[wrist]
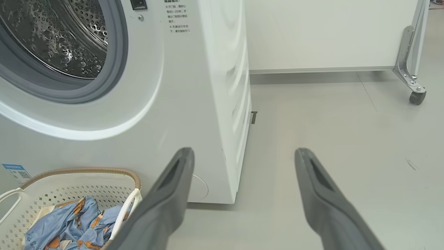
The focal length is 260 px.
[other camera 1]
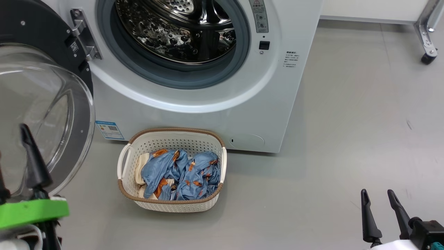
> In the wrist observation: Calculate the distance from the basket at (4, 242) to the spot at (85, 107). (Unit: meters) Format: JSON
{"estimate_m": 0.318}
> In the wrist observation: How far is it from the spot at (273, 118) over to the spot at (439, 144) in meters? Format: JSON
{"estimate_m": 0.503}
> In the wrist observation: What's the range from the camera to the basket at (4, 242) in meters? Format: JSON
{"estimate_m": 0.494}
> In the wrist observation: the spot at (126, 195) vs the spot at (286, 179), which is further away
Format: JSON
{"estimate": "spot at (286, 179)"}
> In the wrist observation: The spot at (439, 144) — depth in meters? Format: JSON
{"estimate_m": 0.696}
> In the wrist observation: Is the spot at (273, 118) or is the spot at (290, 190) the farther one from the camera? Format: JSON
{"estimate": "spot at (273, 118)"}
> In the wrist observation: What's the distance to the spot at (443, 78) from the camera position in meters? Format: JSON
{"estimate_m": 1.005}
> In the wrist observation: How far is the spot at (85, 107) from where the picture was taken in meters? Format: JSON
{"estimate_m": 0.516}
